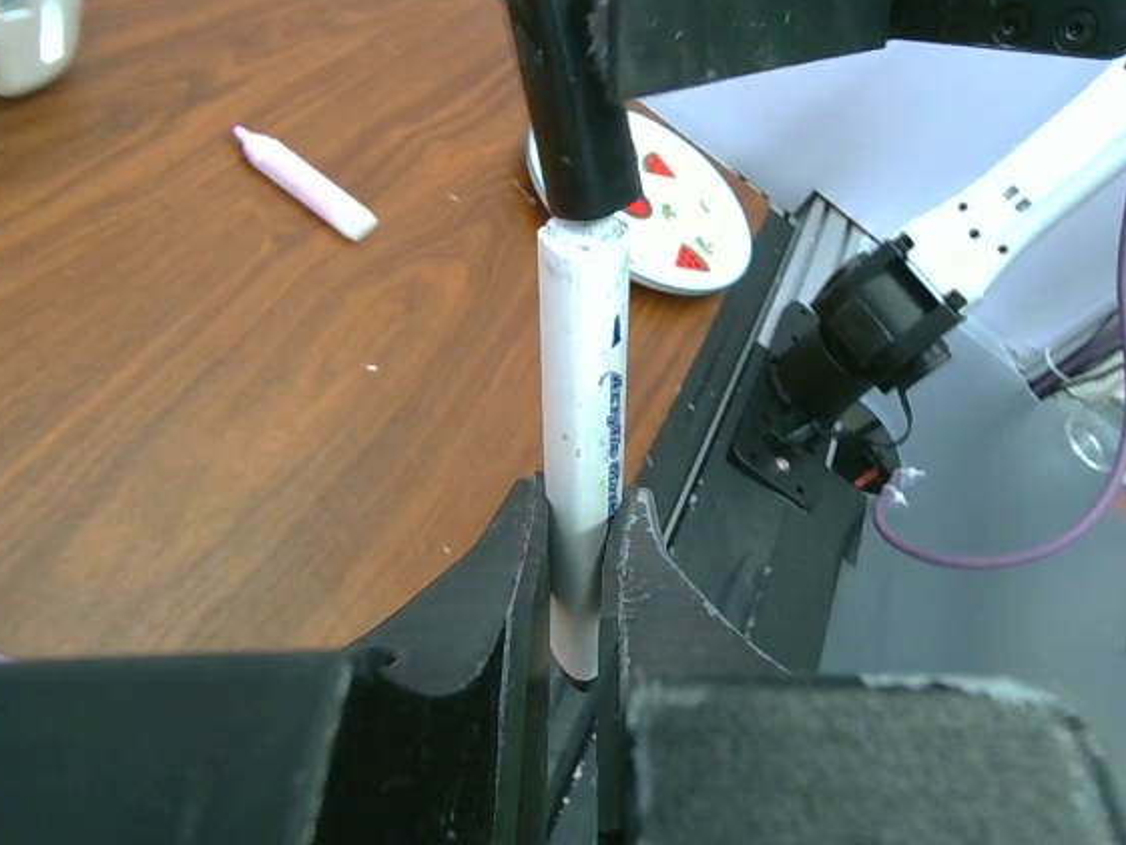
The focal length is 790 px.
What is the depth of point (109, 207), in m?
0.41
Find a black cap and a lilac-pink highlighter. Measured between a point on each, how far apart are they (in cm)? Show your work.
Black cap: pixel (571, 83), depth ~ 9.0 cm
Lilac-pink highlighter: pixel (304, 183), depth ~ 46.7 cm
Difference across the image ~ 20.3 cm
Depth difference = 46.7 - 9.0 = 37.7 cm
Total distance = sqrt(difference across the image**2 + depth difference**2) = sqrt(20.3**2 + 37.7**2) = 42.8 cm
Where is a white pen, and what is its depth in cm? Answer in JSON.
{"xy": [585, 386], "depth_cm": 11.1}
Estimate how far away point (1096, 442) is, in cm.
78.8
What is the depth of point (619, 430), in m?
0.12
